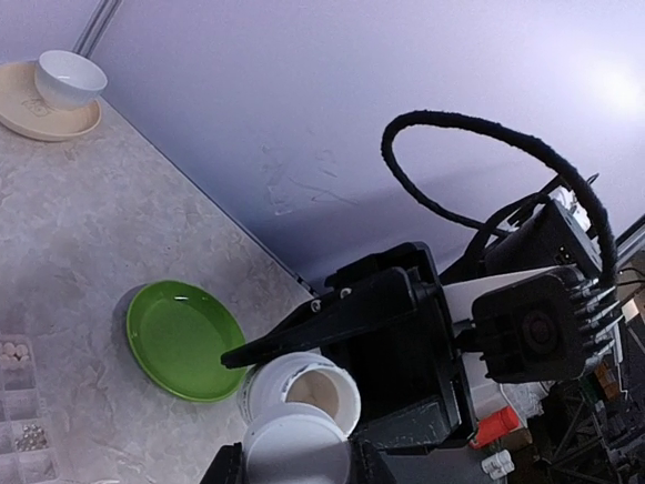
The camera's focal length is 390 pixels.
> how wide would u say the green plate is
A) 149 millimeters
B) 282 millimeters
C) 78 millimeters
A)
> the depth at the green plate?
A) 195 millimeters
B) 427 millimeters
B)
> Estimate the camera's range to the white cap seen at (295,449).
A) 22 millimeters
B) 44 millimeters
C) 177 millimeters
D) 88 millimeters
D)
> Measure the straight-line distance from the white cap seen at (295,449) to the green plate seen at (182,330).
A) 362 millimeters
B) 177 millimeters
A)
